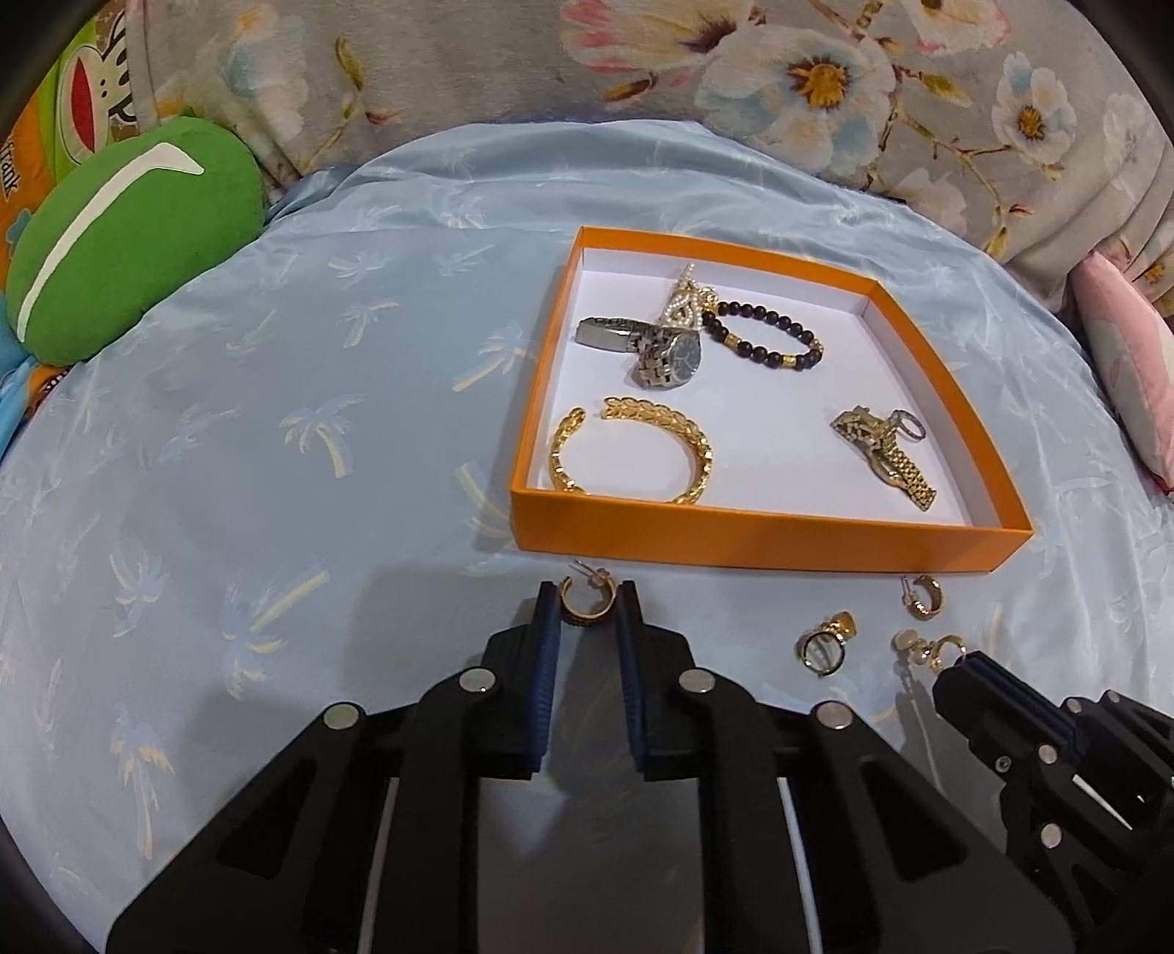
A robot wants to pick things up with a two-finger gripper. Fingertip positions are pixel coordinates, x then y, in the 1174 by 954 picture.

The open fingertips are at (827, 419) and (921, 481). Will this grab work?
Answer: No

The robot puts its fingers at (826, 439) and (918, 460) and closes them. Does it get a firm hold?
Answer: No

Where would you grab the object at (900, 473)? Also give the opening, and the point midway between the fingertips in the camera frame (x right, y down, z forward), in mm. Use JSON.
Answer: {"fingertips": [[822, 451], [866, 401]], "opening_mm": 58, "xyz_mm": [122, -25, 185]}

